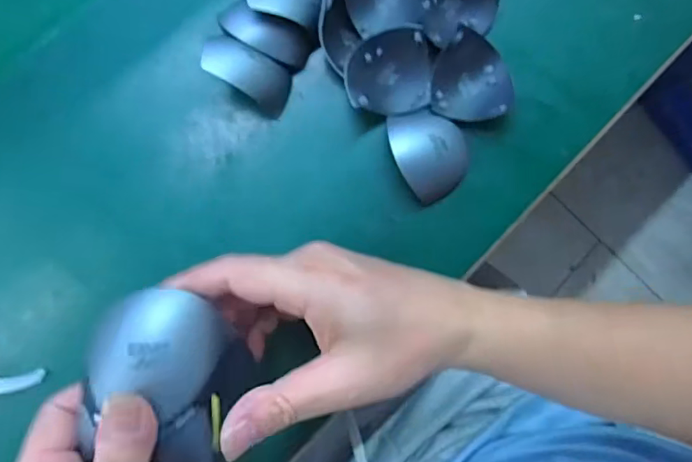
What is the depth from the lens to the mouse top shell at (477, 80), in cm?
35.6
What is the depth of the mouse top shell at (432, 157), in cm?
34.5
